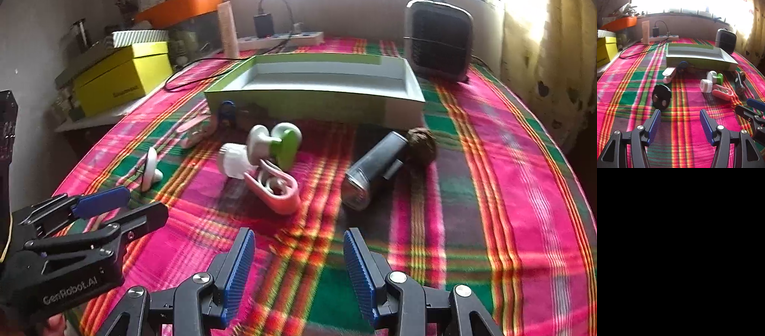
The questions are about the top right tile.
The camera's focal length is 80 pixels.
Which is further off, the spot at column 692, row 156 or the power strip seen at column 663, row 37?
The power strip seen at column 663, row 37.

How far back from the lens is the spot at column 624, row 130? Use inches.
Approx. 4.0 in.

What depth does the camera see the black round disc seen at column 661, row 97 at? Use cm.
Approx. 13.6 cm.

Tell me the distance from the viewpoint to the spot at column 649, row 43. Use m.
Approx. 0.451 m.

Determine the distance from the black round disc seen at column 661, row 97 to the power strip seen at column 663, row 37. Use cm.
Approx. 47.2 cm.

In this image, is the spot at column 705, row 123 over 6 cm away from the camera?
Yes.

